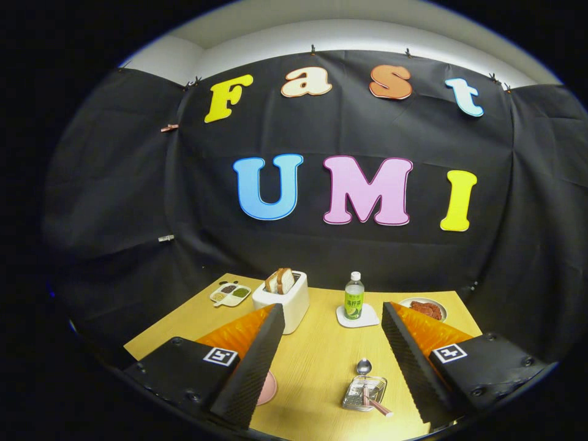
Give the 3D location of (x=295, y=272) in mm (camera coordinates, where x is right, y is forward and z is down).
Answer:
(1, 701, 212)

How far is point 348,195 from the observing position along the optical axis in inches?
29.37

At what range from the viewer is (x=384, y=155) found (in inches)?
26.17

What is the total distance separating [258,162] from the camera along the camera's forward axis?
82.8 centimetres

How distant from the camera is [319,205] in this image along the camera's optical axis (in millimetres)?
791

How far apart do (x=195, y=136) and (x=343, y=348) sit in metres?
1.259

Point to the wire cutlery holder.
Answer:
[364,392]

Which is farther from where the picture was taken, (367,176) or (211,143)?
(211,143)

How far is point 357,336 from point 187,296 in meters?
1.109

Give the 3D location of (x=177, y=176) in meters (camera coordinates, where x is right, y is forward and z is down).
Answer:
(-0.690, 1.001, -0.289)

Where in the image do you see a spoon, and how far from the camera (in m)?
[363, 366], 0.341 m

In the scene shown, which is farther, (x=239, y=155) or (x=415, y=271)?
(x=239, y=155)

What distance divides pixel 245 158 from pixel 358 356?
0.937 metres

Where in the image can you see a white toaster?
[286, 304]

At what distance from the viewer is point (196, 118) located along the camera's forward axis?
2.953 ft

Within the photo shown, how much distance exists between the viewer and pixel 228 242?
983mm

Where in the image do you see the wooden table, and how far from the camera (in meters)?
(317,361), 0.410 meters

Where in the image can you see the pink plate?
[268,389]

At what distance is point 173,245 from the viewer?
1067 millimetres

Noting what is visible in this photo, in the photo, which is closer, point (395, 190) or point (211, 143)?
point (395, 190)

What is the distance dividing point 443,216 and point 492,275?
18.27 inches

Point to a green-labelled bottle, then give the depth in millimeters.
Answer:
(354, 296), 553 millimeters

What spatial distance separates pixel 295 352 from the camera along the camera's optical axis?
458 mm
